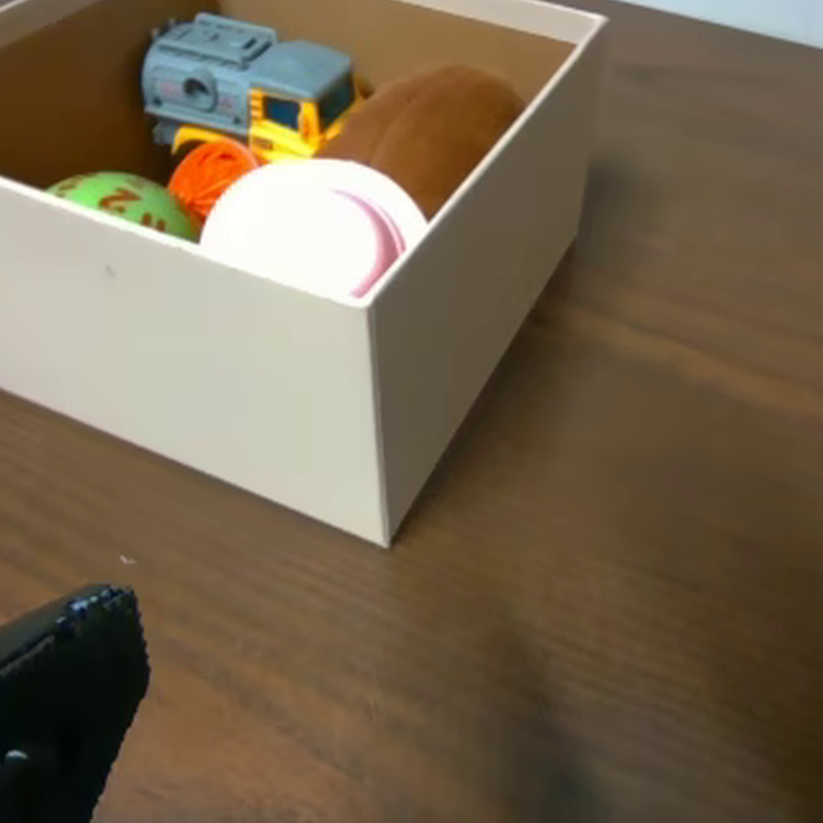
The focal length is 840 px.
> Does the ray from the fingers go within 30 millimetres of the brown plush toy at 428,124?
no
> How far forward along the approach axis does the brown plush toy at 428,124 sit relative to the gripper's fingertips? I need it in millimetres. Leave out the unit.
212
